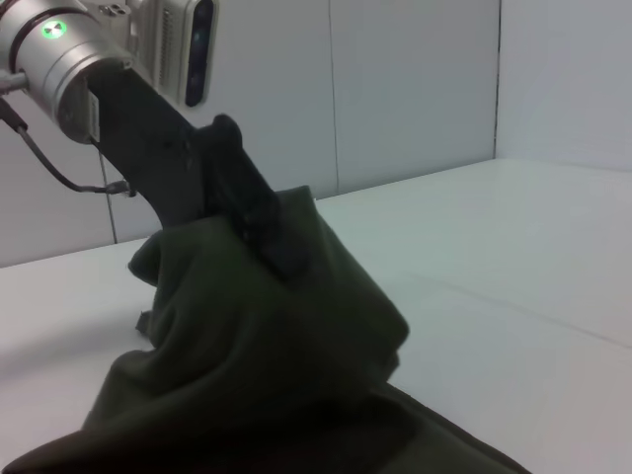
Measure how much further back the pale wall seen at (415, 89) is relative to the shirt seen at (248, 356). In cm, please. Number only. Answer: 77.3
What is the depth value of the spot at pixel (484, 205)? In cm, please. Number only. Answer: 89.8
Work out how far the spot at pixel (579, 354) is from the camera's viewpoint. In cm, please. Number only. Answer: 45.8
